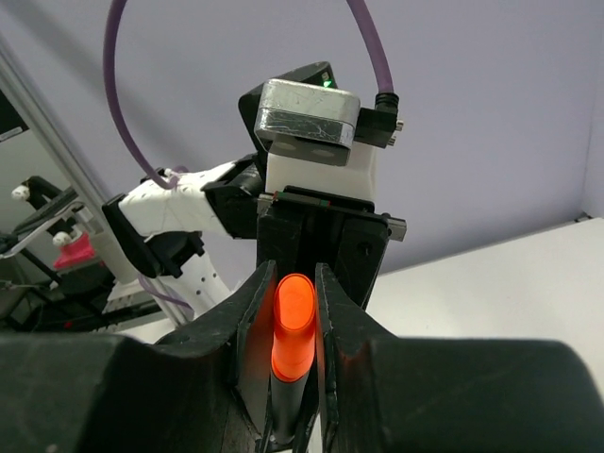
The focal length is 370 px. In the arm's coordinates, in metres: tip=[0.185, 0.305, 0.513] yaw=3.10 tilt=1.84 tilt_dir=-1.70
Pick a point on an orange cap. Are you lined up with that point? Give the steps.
Orange cap: pixel (293, 358)
Going straight down, the gripper lands: below the image
Gap right in the image ≈ -0.005 m
Gap up in the image ≈ -0.028 m (as if seen from straight overhead; perspective puts the point's pixel above the landing spot)
Image right, in the arm's axes = (cos(yaw), sin(yaw)) = (cos(3.10), sin(3.10)) = (-0.999, 0.042)
Image up, in the arm's axes = (-sin(yaw), cos(yaw)) = (-0.042, -0.999)
Move = gap right × image right + gap up × image up = -0.005 × (-0.999, 0.042) + (-0.028) × (-0.042, -0.999) = (0.006, 0.028) m
New position = tip + move = (0.185, 0.305) + (0.006, 0.028) = (0.191, 0.333) m
Distance to move = √(0.006² + 0.028²) = 0.029 m
Lined up (within 0.02 m)? 0.029 ≥ 0.02, so no
